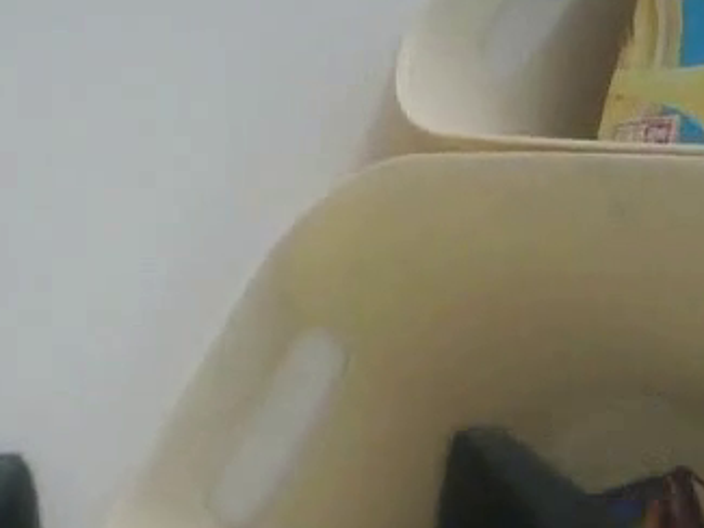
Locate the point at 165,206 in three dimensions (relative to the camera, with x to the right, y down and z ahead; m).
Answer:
(-0.059, -0.018, 0.332)

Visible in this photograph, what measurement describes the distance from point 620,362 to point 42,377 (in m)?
0.18

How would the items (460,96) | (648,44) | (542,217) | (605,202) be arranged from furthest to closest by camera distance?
(460,96) > (648,44) > (542,217) > (605,202)

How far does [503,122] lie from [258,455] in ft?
0.49

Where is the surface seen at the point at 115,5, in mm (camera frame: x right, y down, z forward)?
(-69, -76, 309)

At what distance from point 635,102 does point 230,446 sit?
17.2 centimetres

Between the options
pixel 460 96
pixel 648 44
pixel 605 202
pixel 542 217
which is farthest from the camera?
pixel 460 96

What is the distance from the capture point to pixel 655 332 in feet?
1.06

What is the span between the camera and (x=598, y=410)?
0.40 metres

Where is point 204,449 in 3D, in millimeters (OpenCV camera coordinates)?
(-48, 60, 343)

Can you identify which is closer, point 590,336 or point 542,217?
point 542,217

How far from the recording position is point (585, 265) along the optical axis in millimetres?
308

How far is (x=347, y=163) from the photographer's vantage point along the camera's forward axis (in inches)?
14.66

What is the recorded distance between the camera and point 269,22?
0.34 metres

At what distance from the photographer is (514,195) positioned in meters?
0.30

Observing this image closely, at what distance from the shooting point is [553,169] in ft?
0.94

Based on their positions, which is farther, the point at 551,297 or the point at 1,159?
the point at 551,297

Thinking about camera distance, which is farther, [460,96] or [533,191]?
[460,96]

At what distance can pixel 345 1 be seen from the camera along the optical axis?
361mm

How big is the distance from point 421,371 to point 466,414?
2.5 centimetres

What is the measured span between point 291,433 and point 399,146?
0.10 m

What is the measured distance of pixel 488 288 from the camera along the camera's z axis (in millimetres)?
348

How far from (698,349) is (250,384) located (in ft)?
0.45
